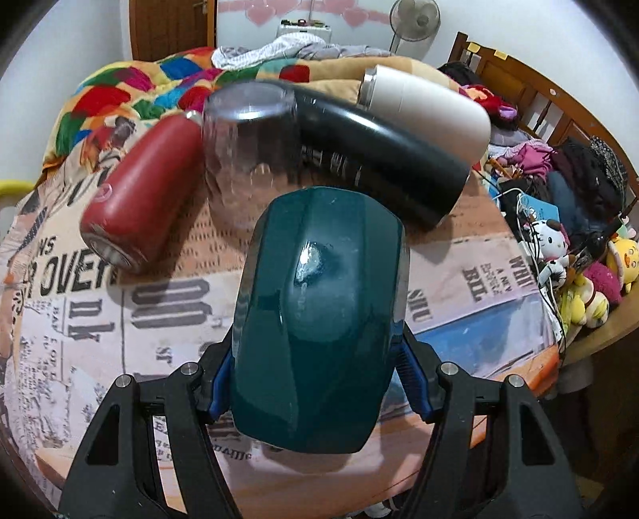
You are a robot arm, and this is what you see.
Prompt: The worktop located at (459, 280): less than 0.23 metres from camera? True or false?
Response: true

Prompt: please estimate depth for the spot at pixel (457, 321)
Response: 0.148 metres

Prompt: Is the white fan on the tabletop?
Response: No, it's in the background.

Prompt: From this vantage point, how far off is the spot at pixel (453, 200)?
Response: 0.141 metres

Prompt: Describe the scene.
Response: A black gripper reaches toward a glossy dark green object on a table covered with newspaper-style print. A red bottle, a clear container, a black cylinder and a white cylinder lie nearby. Behind them are a colourful blanket, a white fan, and a wooden chair or bench piled with clothes and soft toys.

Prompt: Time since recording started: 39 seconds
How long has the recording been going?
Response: 39 seconds

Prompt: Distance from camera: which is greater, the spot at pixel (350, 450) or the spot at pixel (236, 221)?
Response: the spot at pixel (236, 221)

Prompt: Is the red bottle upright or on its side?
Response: On its side.

